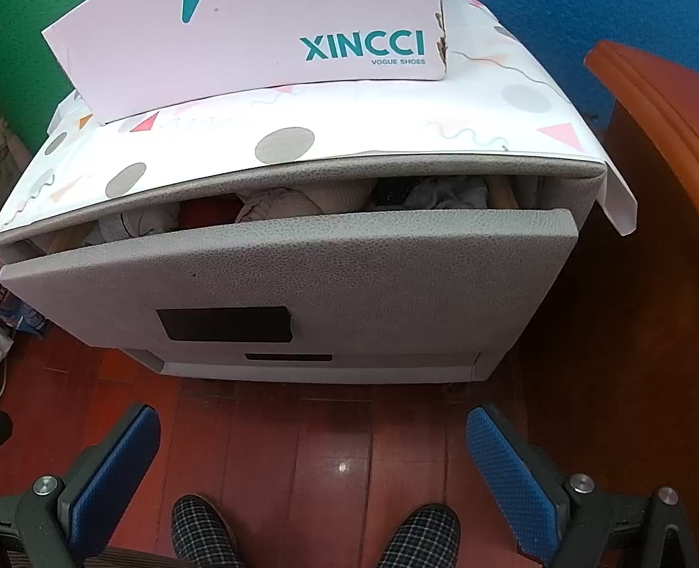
Which is at a greater distance from the camera, the spot at pixel (456, 187) or the patterned cloth at pixel (197, 147)?
spot at pixel (456, 187)
is the pink XINCCI shoe box at pixel (268, 22) further away than 4.3 inches from cam
(Y/N)
Y
The spot at pixel (475, 152) is how far from the camera, in inches? Leave out the unit.
6
Q: distance between the patterned cloth at pixel (197, 147) and the pink XINCCI shoe box at pixel (268, 22), in inches? Leave out the unit.
3
So how far away from us is the spot at pixel (189, 484) in this picture, in inches? Leave out the unit.
20
Could you estimate how much farther the spot at pixel (414, 409) is from the camera than the spot at pixel (475, 10), in inches? Leave out the unit.
10
